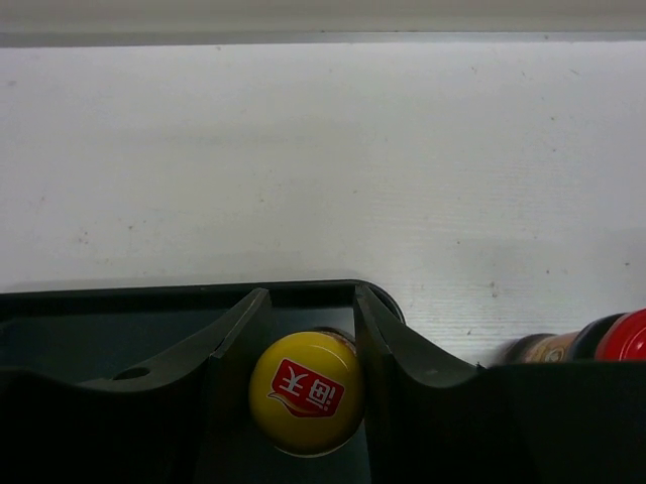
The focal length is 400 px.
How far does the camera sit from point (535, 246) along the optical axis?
312 mm

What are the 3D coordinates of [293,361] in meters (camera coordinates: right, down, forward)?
(-0.008, 0.030, 0.104)

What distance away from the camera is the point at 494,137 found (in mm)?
345

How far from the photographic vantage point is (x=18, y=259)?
33.4 centimetres

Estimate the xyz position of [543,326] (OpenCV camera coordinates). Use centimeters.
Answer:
(16.2, 6.0, 29.2)

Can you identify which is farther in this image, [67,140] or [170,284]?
[67,140]

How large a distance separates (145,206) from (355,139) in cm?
19.3

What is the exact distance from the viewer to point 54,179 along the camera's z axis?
0.358 m

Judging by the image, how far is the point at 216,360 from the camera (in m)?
0.081

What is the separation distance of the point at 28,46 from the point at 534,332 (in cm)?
55.6

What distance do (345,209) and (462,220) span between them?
0.314 ft

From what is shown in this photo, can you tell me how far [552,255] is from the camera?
0.308 metres

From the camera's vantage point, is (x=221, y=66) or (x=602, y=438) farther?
(x=221, y=66)

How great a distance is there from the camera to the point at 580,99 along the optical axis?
35.3 centimetres

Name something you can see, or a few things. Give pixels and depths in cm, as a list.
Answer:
- yellow cap (306, 391): 10.1 cm

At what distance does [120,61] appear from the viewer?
0.399 m

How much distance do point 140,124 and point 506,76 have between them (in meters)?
0.345

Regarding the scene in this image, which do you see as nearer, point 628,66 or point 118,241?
point 118,241
